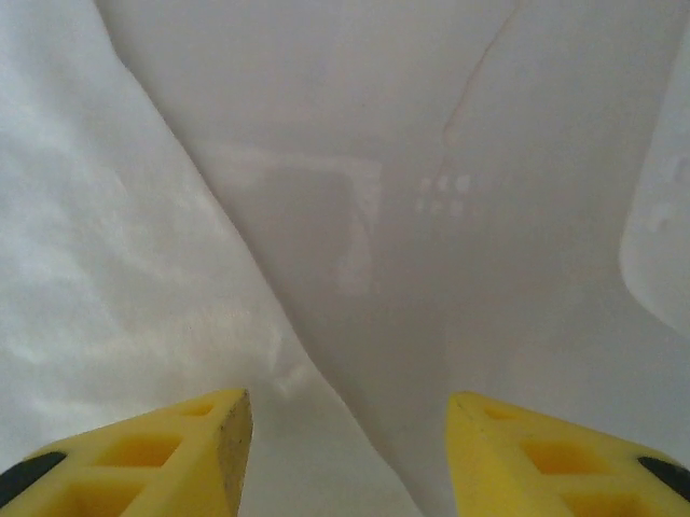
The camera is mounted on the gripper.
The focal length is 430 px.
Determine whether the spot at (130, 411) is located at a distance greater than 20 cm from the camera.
No.

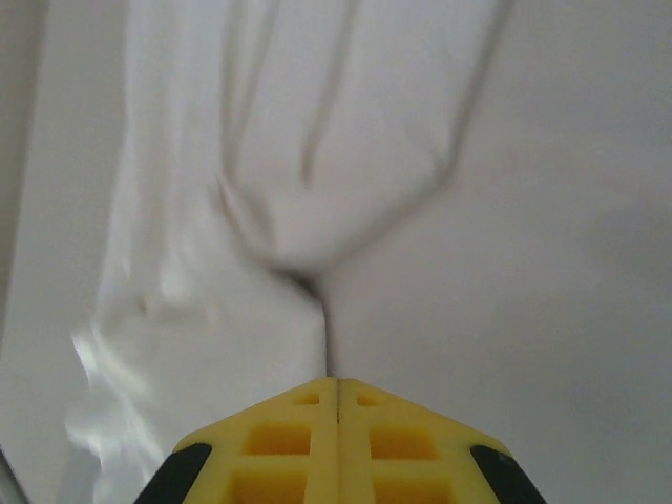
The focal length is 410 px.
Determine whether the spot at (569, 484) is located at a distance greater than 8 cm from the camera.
Yes.

